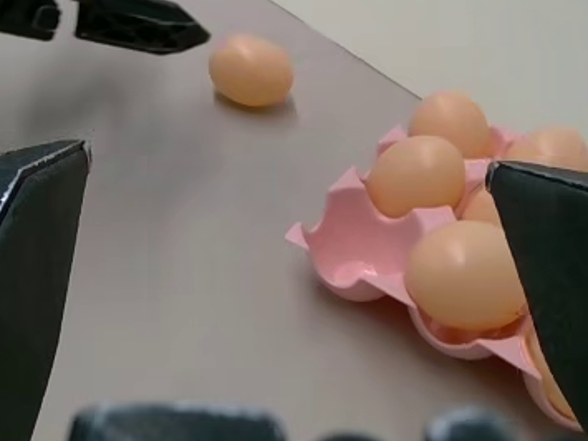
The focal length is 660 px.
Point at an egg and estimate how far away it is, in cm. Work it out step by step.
Position in the image: (250, 68)
Endpoints: (209, 62), (293, 83)
Span in the image = √((293 − 209)² + (83 − 62)²) = 87 px
Actual span ≈ 4.9 cm
Distance = focal length × actual span / span in the image = 660 × 4.9 / 87 = 37.2 cm
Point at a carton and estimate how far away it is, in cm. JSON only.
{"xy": [335, 246], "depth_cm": 27.9}
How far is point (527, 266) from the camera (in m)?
0.09
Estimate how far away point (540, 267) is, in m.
0.09
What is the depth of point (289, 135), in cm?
37.0
